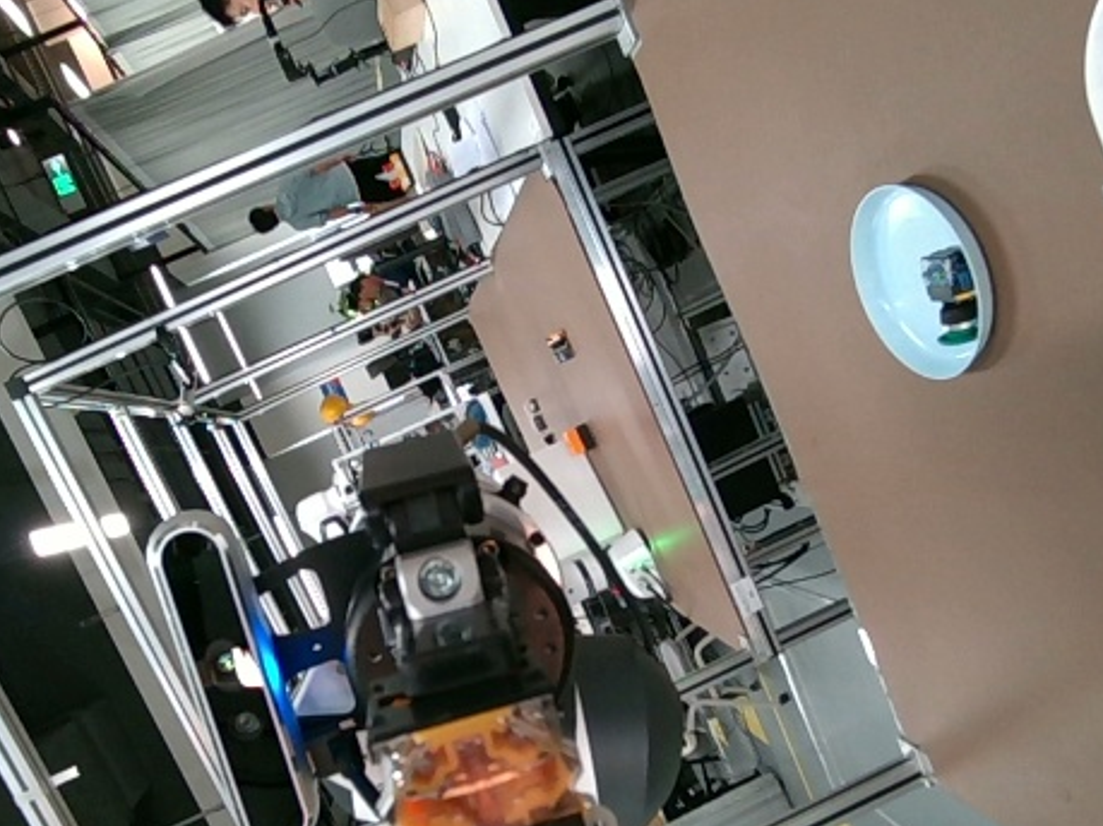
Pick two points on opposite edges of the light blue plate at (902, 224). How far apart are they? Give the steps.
Real size ≈ 17.7 cm
Opposite edges: (891, 185), (954, 374)
Apparent size = √((954 - 891)² + (374 - 185)²) = 199 px
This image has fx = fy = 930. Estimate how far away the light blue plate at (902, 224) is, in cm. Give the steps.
Distance from the camera = focal length · real size / apparent size = 930 · 17.7 / 199 = 82.7 cm
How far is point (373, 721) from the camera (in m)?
0.281
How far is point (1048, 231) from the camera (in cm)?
67.9
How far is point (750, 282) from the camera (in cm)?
120.4
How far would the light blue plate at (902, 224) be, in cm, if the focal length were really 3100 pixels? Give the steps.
Distance from the camera = focal length · real size / apparent size = 3100 · 17.7 / 199 = 275.7 cm
